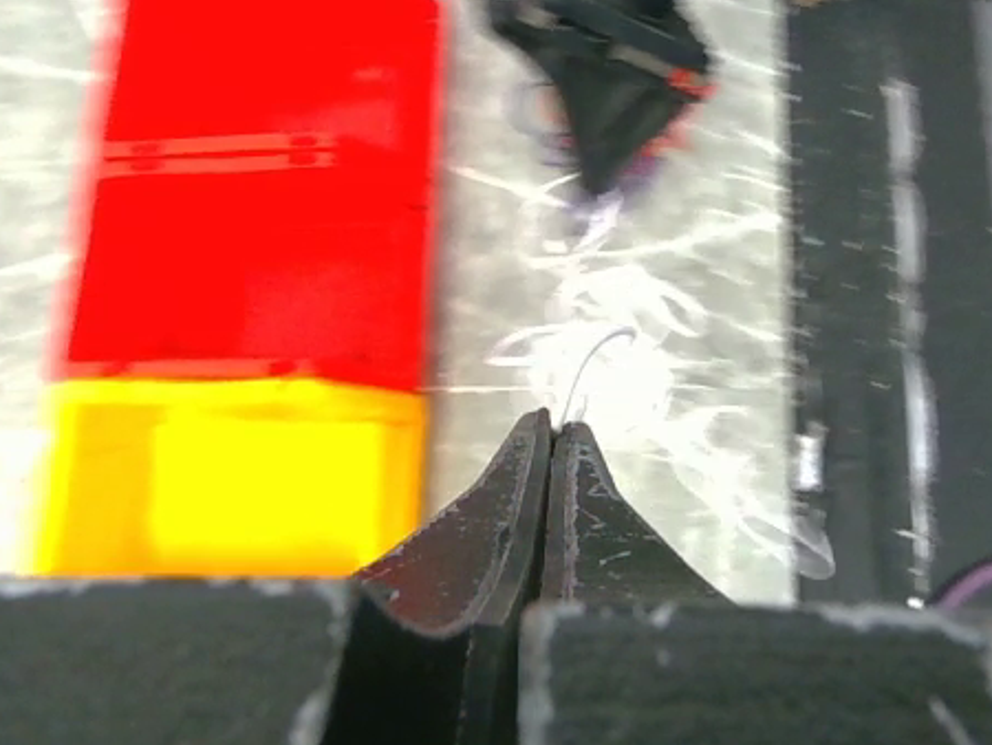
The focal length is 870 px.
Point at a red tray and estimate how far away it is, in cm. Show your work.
Pixel: (261, 184)
Endpoints: (94, 160), (435, 180)
Apparent size = sqrt((435 - 94)^2 + (180 - 160)^2) = 342 px
True size: about 18.3 cm
Distance = focal length * true size / apparent size = 870 * 18.3 / 342 = 46.6 cm
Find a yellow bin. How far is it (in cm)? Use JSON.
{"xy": [179, 477], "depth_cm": 49.7}
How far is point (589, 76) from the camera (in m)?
0.370
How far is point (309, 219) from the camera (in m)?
0.518
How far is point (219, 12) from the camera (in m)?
0.517
